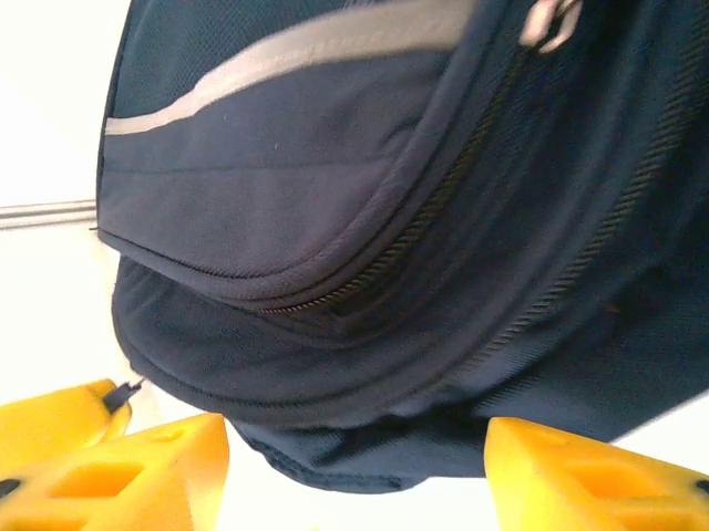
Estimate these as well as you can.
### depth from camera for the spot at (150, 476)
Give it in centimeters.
6.5 cm

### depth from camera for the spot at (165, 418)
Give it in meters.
0.684 m

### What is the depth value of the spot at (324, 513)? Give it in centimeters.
36.6 cm

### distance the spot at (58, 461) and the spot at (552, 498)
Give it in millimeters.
78 mm

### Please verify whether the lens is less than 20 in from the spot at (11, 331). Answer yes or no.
No

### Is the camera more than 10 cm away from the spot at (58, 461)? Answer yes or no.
No

